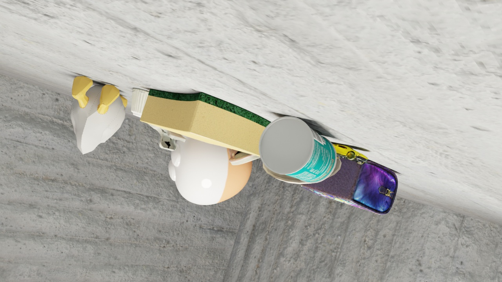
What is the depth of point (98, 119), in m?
0.97
